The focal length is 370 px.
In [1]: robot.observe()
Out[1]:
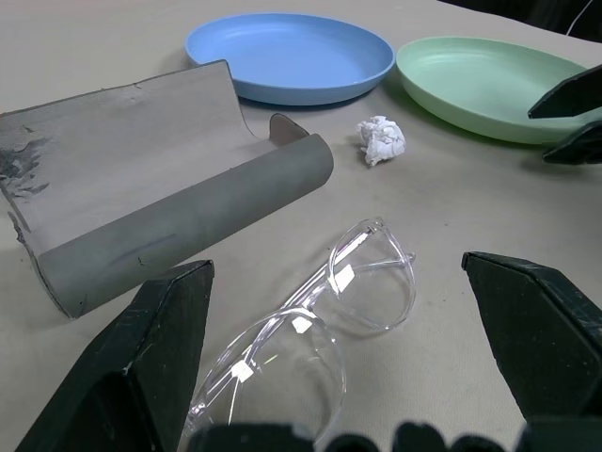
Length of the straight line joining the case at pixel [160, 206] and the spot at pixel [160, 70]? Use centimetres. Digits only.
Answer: 21.0
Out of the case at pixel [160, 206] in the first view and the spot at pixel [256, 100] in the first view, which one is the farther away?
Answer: spot at pixel [256, 100] in the first view
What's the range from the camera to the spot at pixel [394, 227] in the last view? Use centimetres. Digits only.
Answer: 21.0
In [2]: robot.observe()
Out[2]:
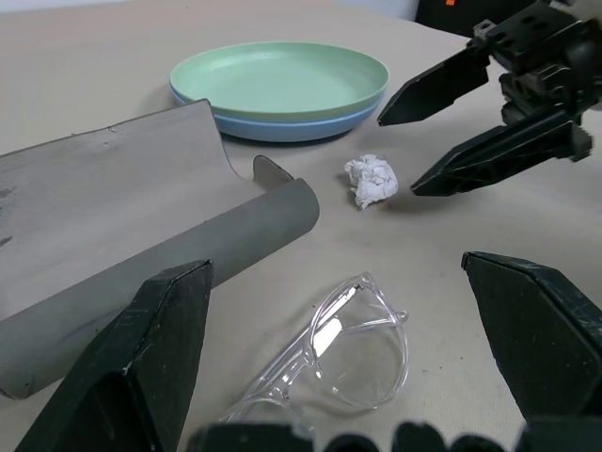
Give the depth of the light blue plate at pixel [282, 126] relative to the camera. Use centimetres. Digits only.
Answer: 25.9
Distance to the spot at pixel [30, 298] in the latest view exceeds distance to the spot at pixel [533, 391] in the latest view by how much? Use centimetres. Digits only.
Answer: 9.2
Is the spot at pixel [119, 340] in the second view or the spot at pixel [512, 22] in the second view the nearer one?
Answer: spot at pixel [119, 340] in the second view
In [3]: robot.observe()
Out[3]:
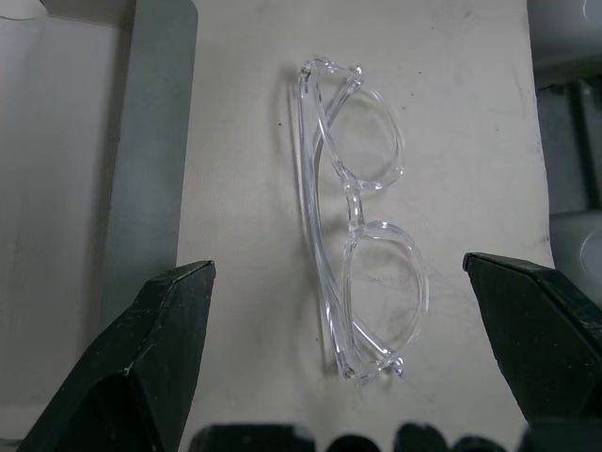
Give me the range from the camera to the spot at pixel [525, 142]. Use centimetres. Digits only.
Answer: 17.0
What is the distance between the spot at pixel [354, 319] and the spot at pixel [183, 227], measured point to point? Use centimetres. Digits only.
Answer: 7.6
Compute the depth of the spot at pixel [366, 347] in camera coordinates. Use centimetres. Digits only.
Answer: 14.9
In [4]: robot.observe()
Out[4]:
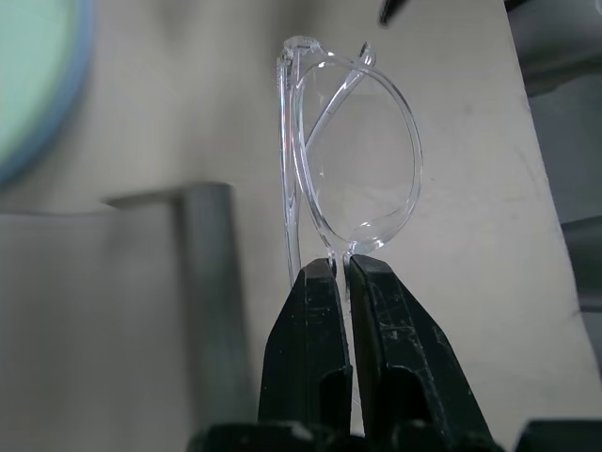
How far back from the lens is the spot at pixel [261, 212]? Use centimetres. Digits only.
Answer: 17.7
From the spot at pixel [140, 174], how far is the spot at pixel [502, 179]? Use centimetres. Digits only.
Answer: 17.9
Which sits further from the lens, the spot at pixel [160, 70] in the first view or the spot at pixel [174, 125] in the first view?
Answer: spot at pixel [160, 70] in the first view
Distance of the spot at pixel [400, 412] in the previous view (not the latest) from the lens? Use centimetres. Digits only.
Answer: 14.9
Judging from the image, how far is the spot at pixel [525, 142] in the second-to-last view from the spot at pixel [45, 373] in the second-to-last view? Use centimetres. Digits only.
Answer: 21.7
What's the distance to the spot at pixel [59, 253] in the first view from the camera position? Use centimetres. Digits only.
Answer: 14.3
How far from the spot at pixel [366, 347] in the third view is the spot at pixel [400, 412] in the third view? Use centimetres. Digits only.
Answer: 3.0
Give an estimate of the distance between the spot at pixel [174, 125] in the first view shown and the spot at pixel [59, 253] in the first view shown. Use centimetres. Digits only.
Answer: 11.7
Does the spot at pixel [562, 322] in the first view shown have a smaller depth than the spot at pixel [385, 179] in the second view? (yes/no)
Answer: Yes
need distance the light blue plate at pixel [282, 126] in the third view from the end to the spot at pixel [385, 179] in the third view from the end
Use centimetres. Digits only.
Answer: 8.2
